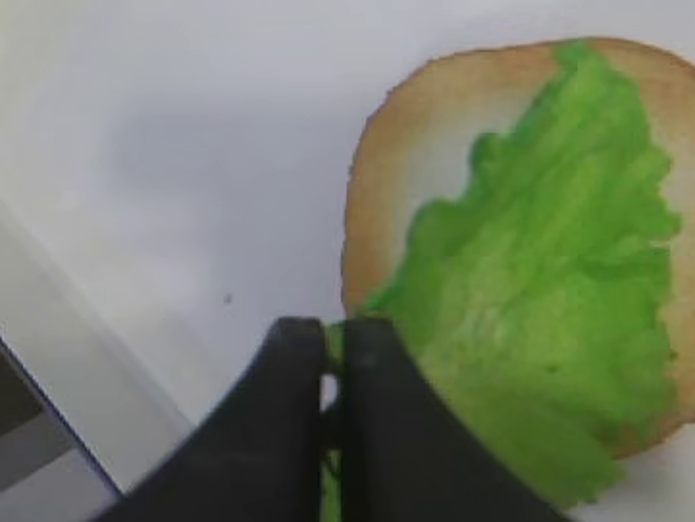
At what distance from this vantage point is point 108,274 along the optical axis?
27.8cm

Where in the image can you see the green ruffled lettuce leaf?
(543,264)

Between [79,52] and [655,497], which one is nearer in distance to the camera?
[655,497]

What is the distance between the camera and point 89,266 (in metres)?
0.281

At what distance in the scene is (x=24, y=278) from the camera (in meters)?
0.283

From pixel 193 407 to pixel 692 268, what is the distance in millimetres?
141

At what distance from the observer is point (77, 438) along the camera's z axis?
0.842ft

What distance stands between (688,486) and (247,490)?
159mm

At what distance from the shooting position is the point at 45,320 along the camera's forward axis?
0.901 ft

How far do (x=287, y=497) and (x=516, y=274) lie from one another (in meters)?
0.096

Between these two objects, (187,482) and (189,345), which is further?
(189,345)

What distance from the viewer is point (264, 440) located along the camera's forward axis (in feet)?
0.285

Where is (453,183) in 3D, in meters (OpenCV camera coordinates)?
(0.024, -0.018, 0.213)

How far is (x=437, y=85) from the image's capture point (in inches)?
8.43

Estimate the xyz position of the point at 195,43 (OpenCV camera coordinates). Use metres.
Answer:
(-0.044, -0.062, 0.265)

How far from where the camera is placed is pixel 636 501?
0.704 ft

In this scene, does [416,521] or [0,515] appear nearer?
[416,521]
